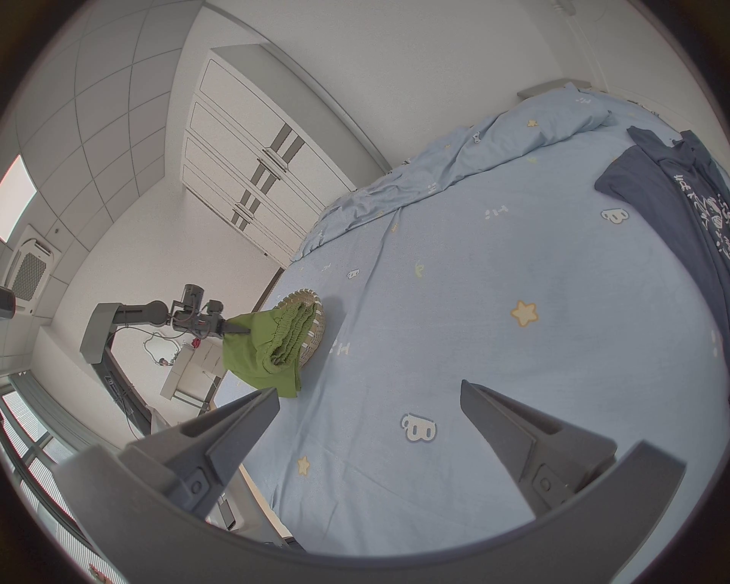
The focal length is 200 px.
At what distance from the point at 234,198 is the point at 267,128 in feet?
3.069

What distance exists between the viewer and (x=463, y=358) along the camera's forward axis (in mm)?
236

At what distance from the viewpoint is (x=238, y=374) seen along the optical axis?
0.405 meters

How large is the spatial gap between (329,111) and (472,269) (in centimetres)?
168.5

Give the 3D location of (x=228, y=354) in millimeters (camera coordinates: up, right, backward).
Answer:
(-155, -339, -423)

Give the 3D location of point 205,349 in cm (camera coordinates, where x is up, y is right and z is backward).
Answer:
(-87.4, -241.4, -244.4)

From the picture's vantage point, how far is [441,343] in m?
0.272

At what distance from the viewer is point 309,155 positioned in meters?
1.123

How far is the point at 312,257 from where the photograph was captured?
1.002 meters

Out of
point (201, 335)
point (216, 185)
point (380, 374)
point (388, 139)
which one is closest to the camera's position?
point (380, 374)

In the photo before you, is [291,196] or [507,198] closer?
[507,198]

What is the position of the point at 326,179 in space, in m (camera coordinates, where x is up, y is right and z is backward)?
(0.787, -0.267, -1.255)

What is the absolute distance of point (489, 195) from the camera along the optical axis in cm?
38.2

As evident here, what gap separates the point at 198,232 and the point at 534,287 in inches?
152.44

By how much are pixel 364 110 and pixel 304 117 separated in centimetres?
48.2

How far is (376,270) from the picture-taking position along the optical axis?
506mm

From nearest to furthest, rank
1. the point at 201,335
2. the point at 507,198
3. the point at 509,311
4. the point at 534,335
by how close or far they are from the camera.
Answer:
the point at 534,335, the point at 509,311, the point at 507,198, the point at 201,335

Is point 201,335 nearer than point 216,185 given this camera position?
Yes

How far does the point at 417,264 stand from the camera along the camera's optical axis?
415 millimetres

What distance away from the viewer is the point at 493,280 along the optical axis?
27.0 cm

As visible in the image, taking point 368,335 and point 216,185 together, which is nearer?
point 368,335

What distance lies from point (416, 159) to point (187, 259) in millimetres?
3485

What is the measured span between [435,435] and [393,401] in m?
0.080
